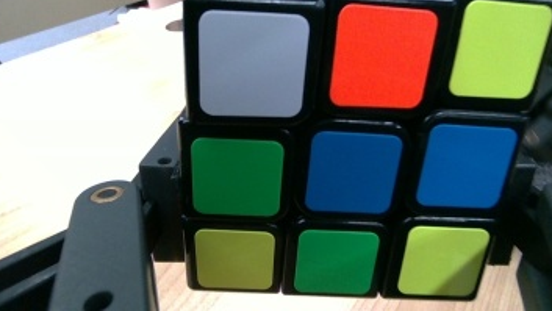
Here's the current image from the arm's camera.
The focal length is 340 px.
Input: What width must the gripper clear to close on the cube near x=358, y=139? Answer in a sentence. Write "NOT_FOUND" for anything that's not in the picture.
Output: Side to side, the width of the cube near x=358, y=139 is about 1.8cm.
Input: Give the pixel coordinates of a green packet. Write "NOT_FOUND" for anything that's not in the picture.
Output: NOT_FOUND
